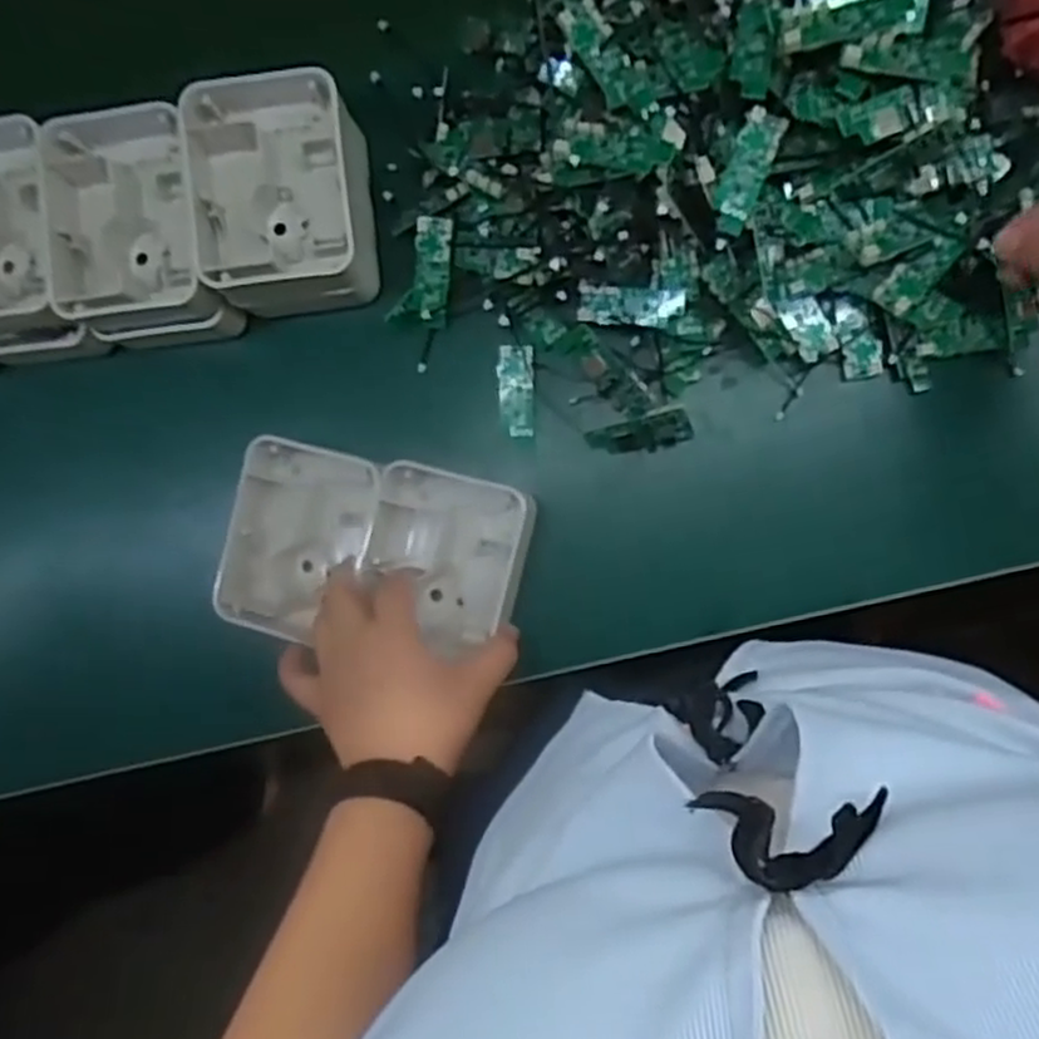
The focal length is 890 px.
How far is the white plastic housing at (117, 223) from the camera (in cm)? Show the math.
Edge pixels: (105, 110), (141, 327)
Real span ≈ 14.4 cm
Apparent span = √((141 - 105)² + (327 - 110)²) = 220 px
Depth = focal length · real span / apparent span = 890 · 14.4 / 220 = 58.3 cm
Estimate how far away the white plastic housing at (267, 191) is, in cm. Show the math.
Edge pixels: (265, 72), (294, 314)
Real span ≈ 15.8 cm
Apparent span = √((294 - 265)² + (314 - 72)²) = 244 px
Depth = focal length · real span / apparent span = 890 · 15.8 / 244 = 57.6 cm
